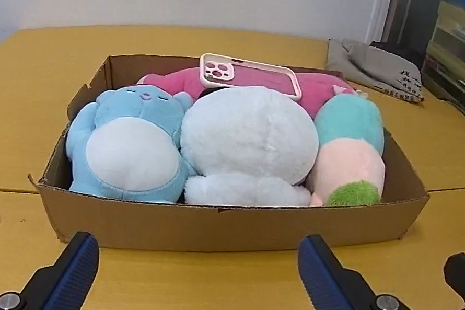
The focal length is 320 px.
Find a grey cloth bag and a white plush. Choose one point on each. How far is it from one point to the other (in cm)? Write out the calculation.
Grey cloth bag: pixel (371, 66), depth: about 77.5 cm
White plush: pixel (254, 133), depth: about 31.3 cm
Gap in the image plane: about 47.0 cm
Depth gap = 77.5 - 31.3 = 46.2 cm
Straight-line distance = sqrt(gap in the image plane^2 + depth gap^2) = sqrt(47.0^2 + 46.2^2) = 65.9 cm
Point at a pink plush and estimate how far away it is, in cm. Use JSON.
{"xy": [318, 88], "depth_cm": 43.7}
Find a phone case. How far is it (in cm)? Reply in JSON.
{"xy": [220, 71], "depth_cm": 43.9}
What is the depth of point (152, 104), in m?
0.36
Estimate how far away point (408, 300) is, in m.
0.28
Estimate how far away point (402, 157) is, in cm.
37.3
